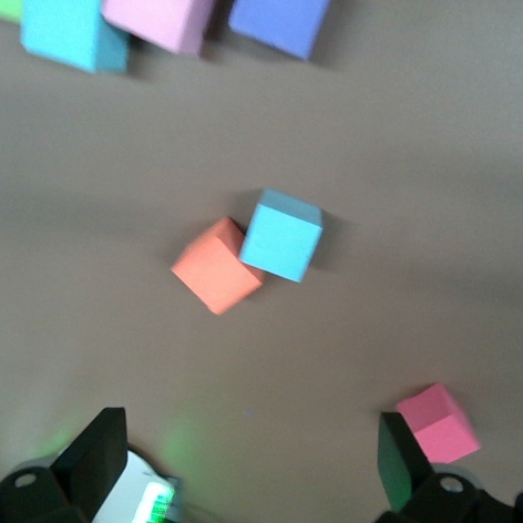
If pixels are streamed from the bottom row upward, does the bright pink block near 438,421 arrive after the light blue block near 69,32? no
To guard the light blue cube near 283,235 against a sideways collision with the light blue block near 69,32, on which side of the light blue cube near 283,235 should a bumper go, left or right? left
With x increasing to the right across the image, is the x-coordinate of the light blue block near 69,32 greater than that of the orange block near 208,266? no
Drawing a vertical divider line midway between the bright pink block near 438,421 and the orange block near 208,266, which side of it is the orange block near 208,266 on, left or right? left
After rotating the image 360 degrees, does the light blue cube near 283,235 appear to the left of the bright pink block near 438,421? yes
